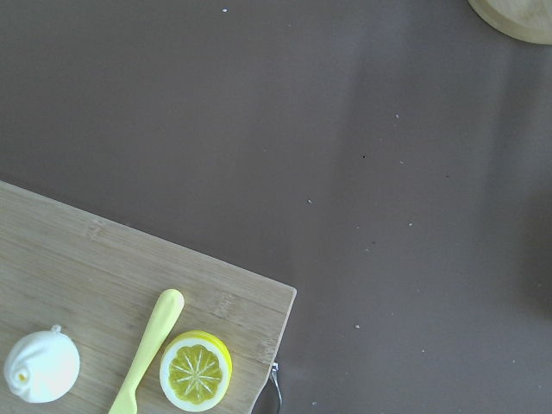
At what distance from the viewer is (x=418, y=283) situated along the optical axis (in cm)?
33.0

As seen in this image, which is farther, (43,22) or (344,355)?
(43,22)

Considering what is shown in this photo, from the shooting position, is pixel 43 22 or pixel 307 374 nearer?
pixel 307 374

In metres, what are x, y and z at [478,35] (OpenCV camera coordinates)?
(0.168, -0.142, 0.333)

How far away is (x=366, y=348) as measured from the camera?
1.093ft

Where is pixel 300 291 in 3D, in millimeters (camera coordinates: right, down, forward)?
(20, 74, 343)

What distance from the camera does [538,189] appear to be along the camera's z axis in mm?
321

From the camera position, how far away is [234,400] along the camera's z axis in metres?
0.330

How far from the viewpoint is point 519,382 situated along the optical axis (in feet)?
1.034

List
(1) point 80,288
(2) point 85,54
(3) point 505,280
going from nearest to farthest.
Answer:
(3) point 505,280, (1) point 80,288, (2) point 85,54

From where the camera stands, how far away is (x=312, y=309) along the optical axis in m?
0.341

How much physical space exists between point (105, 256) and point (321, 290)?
19.2 centimetres

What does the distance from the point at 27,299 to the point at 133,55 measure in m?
0.246

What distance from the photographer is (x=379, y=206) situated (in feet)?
1.106

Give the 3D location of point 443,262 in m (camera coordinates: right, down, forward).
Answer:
(0.137, 0.047, 0.328)

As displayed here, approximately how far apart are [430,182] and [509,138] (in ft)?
0.235

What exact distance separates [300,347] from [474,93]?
258mm

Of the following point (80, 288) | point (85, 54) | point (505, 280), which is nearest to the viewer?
point (505, 280)

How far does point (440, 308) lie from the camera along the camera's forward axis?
1.072 ft

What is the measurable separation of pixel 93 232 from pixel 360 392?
0.270 metres

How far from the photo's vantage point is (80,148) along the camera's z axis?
1.241 ft

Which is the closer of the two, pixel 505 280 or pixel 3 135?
pixel 505 280

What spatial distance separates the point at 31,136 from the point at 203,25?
0.651 ft
